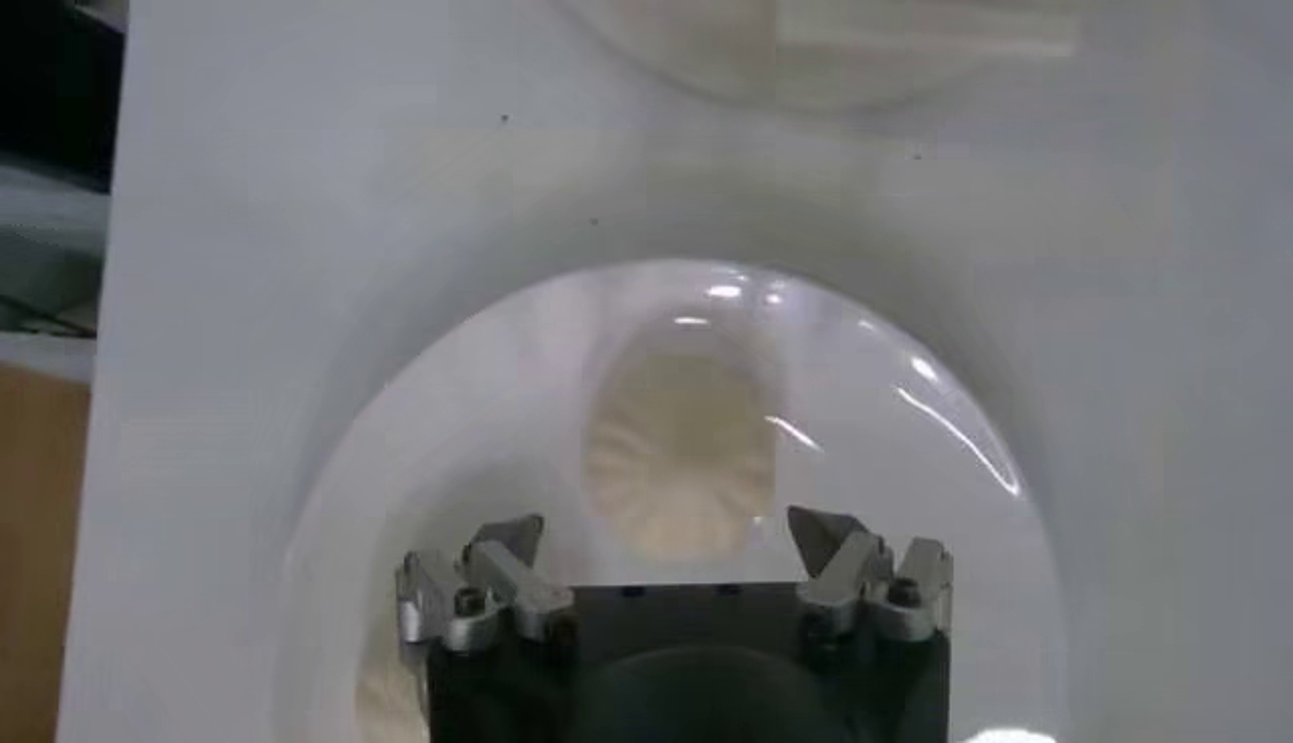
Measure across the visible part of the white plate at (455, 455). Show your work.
Physical size ≈ 29.0 cm
Edges: (309, 502), (1028, 500)
Size in pixels = √((1028 - 309)² + (502 - 500)²) = 719 px
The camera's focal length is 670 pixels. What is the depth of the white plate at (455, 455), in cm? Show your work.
Depth = focal length × physical size / size in pixels = 670 × 29.0 / 719 = 27.0 cm
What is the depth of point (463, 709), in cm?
12.9
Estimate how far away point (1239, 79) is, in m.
0.32
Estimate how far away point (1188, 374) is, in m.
0.31
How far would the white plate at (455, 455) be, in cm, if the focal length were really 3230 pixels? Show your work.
Depth = focal length × physical size / size in pixels = 3230 × 29.0 / 719 = 130.3 cm
